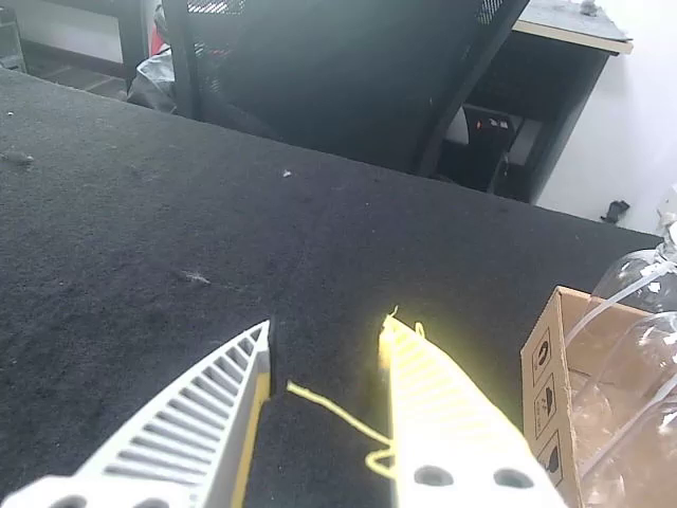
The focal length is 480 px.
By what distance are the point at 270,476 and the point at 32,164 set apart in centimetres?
31.2

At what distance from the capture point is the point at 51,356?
242 mm

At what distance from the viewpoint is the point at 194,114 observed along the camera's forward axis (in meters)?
0.77

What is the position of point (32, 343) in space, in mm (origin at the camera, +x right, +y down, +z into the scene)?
(-150, 48, 246)

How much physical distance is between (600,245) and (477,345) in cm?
18.5

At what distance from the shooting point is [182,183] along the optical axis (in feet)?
1.26

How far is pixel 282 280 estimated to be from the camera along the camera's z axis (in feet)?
1.02

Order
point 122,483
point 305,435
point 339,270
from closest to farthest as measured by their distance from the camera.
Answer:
point 122,483
point 305,435
point 339,270

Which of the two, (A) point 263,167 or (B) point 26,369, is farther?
(A) point 263,167

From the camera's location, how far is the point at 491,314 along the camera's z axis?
1.026 ft

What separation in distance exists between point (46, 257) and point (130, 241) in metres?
0.05

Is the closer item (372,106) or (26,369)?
(26,369)

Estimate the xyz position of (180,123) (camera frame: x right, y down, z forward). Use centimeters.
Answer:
(-14.2, -12.2, 47.0)

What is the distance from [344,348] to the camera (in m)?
0.27

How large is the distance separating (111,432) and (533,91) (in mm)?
1484

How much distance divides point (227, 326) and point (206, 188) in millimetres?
150

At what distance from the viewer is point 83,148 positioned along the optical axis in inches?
16.06

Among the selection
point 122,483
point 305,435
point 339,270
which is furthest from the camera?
point 339,270

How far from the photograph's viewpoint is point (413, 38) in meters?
0.60

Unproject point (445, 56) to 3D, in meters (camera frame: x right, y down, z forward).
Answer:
(0.151, -0.243, 0.614)

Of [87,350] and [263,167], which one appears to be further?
[263,167]

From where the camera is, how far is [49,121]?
1.437ft

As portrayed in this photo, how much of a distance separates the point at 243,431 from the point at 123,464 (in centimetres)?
2.6
